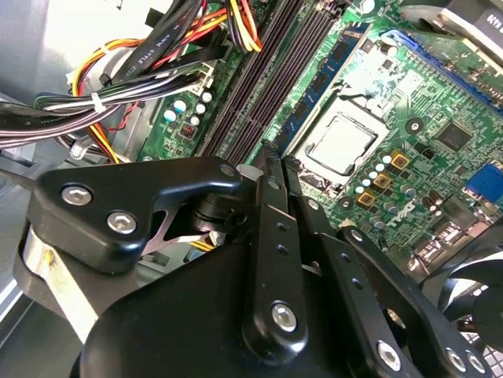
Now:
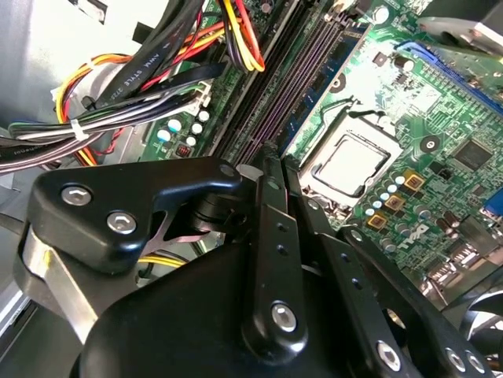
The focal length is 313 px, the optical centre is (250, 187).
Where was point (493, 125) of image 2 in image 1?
[472, 108]
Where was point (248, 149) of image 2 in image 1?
[247, 129]
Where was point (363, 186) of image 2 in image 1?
[353, 165]
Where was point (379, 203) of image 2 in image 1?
[368, 181]
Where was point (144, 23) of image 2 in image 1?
[156, 9]
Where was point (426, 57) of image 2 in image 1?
[408, 43]
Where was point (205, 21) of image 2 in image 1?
[209, 8]
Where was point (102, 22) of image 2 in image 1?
[119, 7]
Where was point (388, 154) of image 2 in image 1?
[376, 135]
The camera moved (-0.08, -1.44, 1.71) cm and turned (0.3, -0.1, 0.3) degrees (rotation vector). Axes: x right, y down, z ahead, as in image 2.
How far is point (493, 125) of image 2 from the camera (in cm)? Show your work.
Match in image 1: (472, 108)
Lens distortion: small
With the camera's turn undone = (472, 108) rotated by (-0.3, 0.1, -0.3) degrees = (472, 108)
Disparity in x = 472 − 493 = -21 px
Pixels from centre = 472 − 250 = 222 px
Depth = (focal length × move right − pixels from centre × move ahead) / disparity = (313 × (-0.08) − 222 × 1.71) / (-21) = (-25.04 − 379.62) / (-21) = -404.66 / (-21) = 19.3 cm
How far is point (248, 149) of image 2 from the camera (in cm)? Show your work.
Match in image 1: (247, 129)
Lens distortion: small
With the camera's turn undone = (247, 129) rotated by (-0.3, 0.1, -0.3) degrees = (247, 131)
Disparity in y = 131 − 149 = -18 px
Pixels from centre = 131 − 187 = -56 px
Depth = (focal length × move down − pixels from centre × move ahead) / disparity = (313 × (-1.44) − (-56) × 1.71) / (-18) = (-450.72 − (-95.76)) / (-18) = -354.96 / (-18) = 19.7 cm
